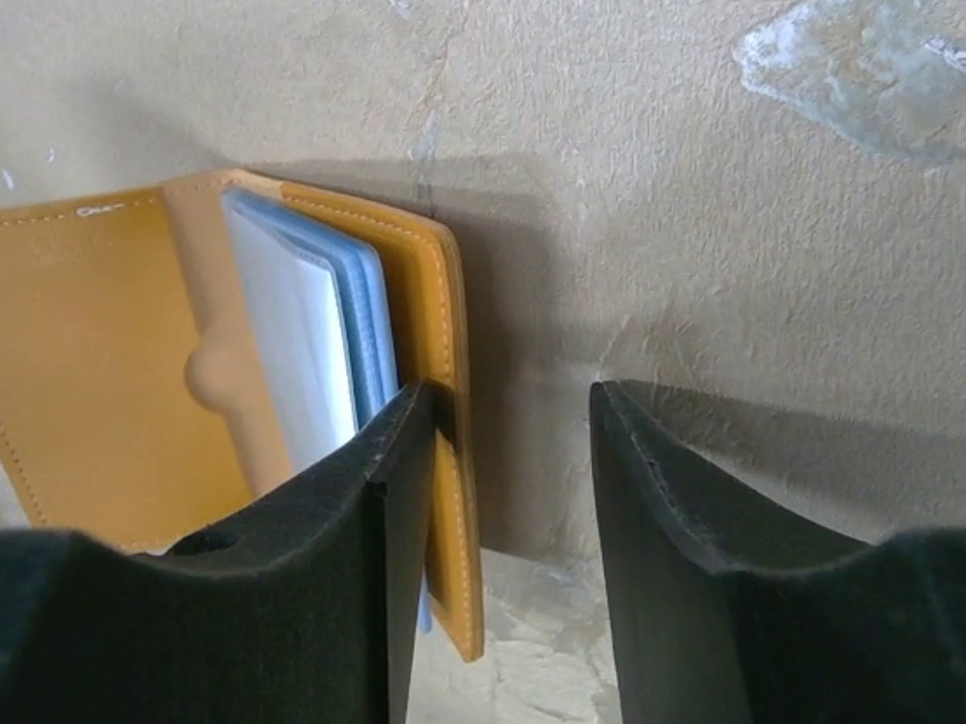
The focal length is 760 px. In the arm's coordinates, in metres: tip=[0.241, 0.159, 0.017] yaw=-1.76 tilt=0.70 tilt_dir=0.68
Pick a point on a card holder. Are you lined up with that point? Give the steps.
Card holder: pixel (79, 293)
Where the gripper would land if it went straight down: (541, 371)
Error right in the image ≈ -0.111 m
Error up in the image ≈ 0.003 m
Image right, in the arm's axes = (cos(yaw), sin(yaw)) = (cos(-1.76), sin(-1.76)) = (-0.188, -0.982)
Image up, in the arm's axes = (-sin(yaw), cos(yaw)) = (0.982, -0.188)
Move = error right × image right + error up × image up = -0.111 × (-0.188, -0.982) + 0.003 × (0.982, -0.188) = (0.024, 0.108) m
New position = tip + move = (0.241, 0.159) + (0.024, 0.108) = (0.265, 0.267) m
Length of the move = √(0.024² + 0.108²) = 0.111 m
Lined up (within 0.02 m)? 0.111 ≥ 0.02, so no
